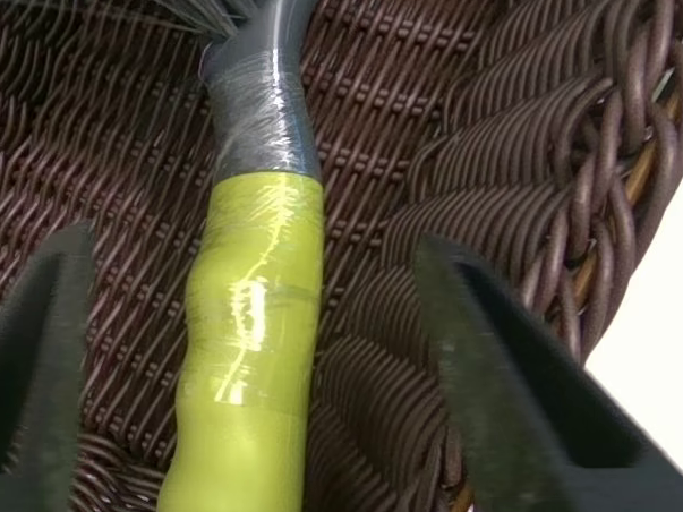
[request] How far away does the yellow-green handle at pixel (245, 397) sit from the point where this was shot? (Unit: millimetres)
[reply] 146
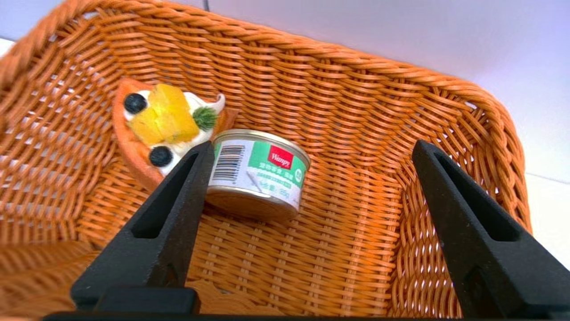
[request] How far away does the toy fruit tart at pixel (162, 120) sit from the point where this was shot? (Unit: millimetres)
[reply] 174
